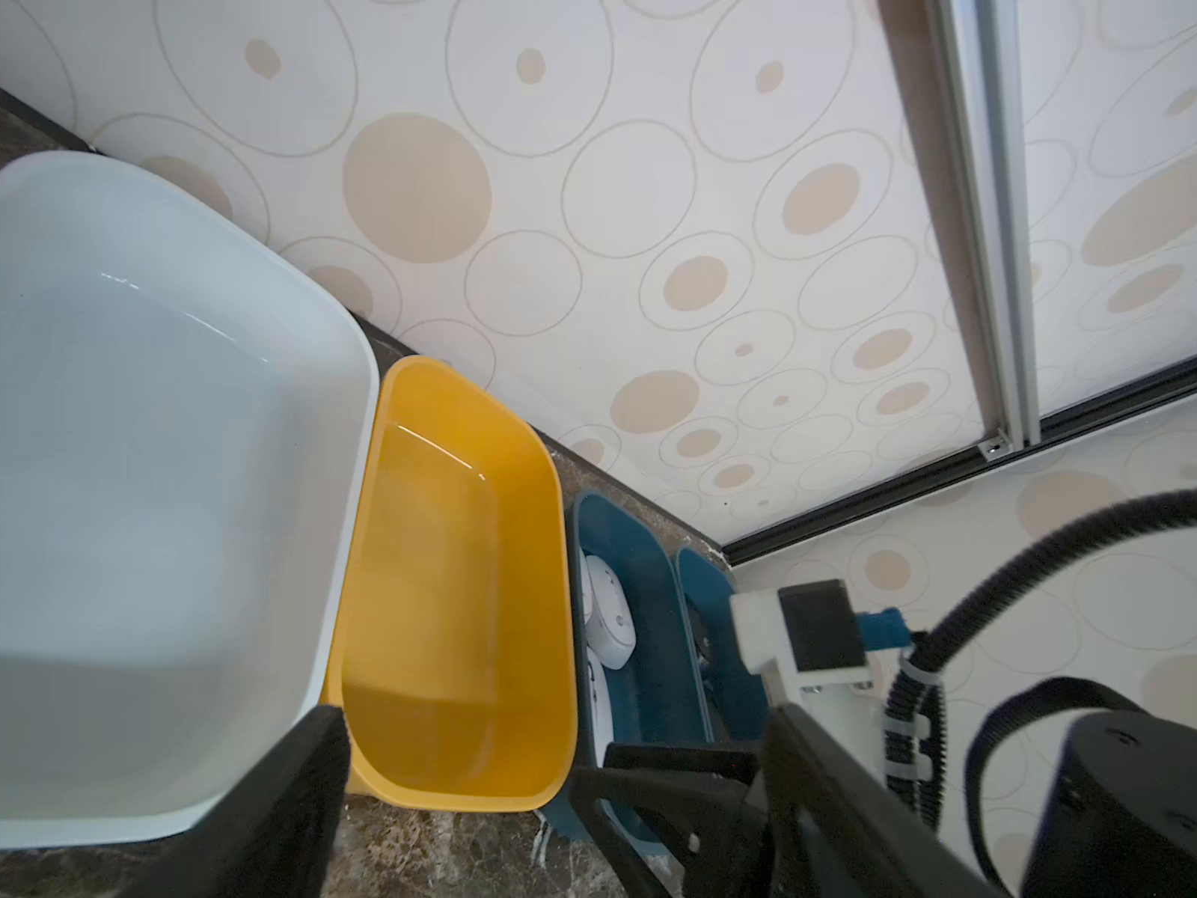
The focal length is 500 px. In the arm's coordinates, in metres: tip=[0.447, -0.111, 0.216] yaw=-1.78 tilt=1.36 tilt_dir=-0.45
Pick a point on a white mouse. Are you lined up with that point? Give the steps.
White mouse: at (610, 631)
Going straight down, the gripper lands at: (154, 855)
Error right in the image ≈ 0.266 m
Error up in the image ≈ 0.170 m
Image right, in the arm's axes = (cos(yaw), sin(yaw)) = (cos(-1.78), sin(-1.78)) = (-0.208, -0.978)
Image up, in the arm's axes = (-sin(yaw), cos(yaw)) = (0.978, -0.208)
Move = error right · image right + error up · image up = 0.266 · (-0.208, -0.978) + 0.170 · (0.978, -0.208) = (0.111, -0.296) m
New position = tip + move = (0.447, -0.111) + (0.111, -0.296) = (0.558, -0.407) m
Length of the move = √(0.111² + (-0.296)²) = 0.316 m
Lined up (within 0.02 m)? 0.316 ≥ 0.02, so no
